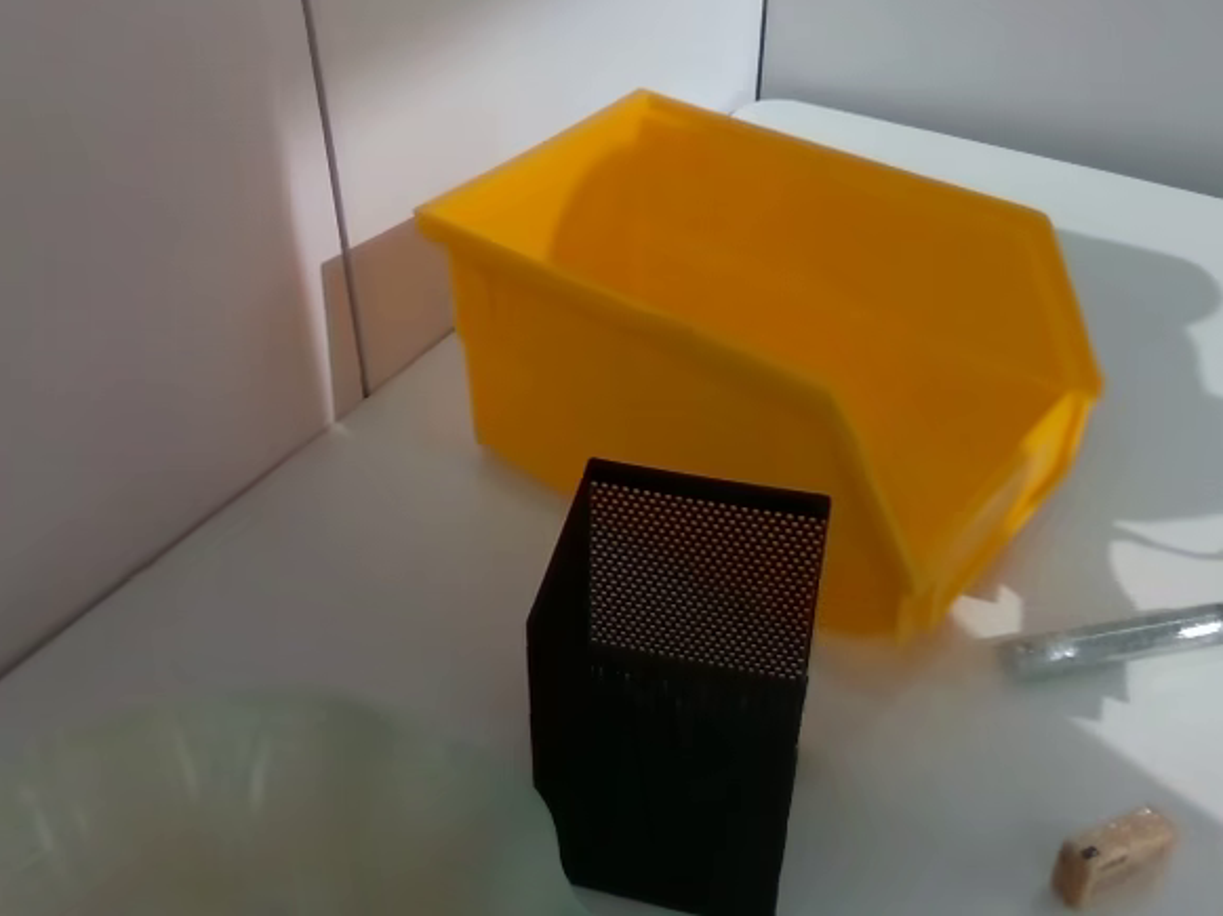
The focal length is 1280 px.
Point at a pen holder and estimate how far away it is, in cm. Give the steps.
Location: (676, 695)
Edge pixels: (526, 671), (802, 708)
Span in pixels = √((802 − 526)² + (708 − 671)²) = 278 px
Physical span ≈ 7.1 cm
Distance = focal length × physical span ÷ span in pixels = 1280 × 7.1 ÷ 278 = 32.7 cm
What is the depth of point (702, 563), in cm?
38.8
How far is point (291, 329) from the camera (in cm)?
52.8
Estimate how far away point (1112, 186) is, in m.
0.709
